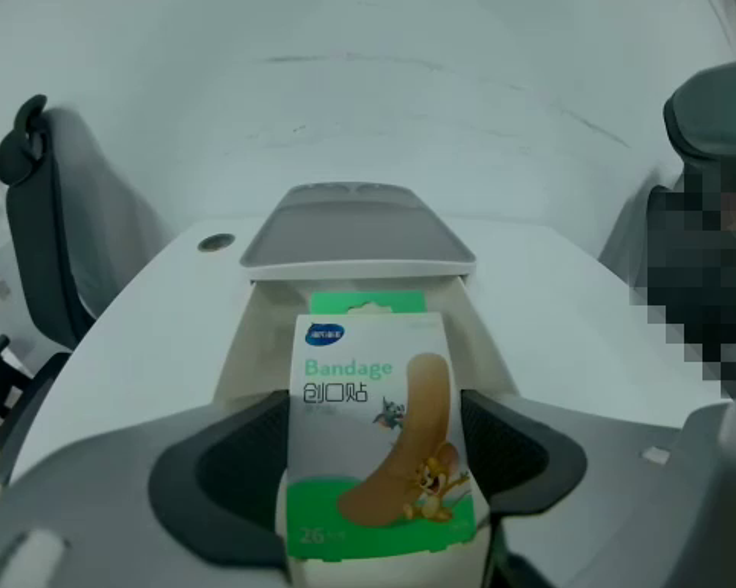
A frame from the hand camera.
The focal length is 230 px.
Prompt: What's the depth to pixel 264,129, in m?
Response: approx. 0.361 metres

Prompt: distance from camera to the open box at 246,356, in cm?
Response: approx. 14.0 centimetres

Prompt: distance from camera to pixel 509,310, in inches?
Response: approx. 10.4 inches

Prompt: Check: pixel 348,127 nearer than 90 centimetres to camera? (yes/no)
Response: yes

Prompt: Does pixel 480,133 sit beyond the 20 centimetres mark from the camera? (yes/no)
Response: yes

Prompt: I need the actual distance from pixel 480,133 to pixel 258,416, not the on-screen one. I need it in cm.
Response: approx. 57.2 centimetres

